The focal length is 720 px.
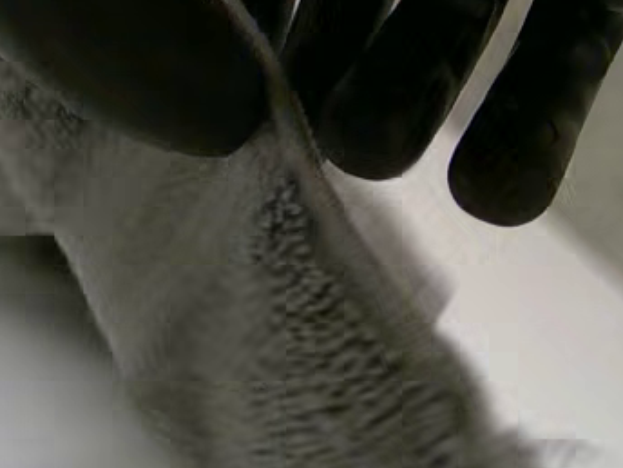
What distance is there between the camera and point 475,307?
523 mm

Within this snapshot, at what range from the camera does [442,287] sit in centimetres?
51.0

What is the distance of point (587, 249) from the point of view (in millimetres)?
657

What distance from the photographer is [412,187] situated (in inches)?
23.29

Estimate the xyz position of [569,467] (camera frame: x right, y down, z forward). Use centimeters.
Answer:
(16.1, 14.5, 45.1)

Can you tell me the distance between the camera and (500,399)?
18.46 inches

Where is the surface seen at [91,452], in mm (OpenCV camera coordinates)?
(-96, 95, 307)

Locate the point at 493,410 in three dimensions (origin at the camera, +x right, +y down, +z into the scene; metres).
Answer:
(0.115, 0.112, 0.459)

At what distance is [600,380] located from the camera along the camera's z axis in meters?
0.529

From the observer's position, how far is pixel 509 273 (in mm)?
572

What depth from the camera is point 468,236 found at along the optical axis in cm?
58.0

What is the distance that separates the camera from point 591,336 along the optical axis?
1.847ft
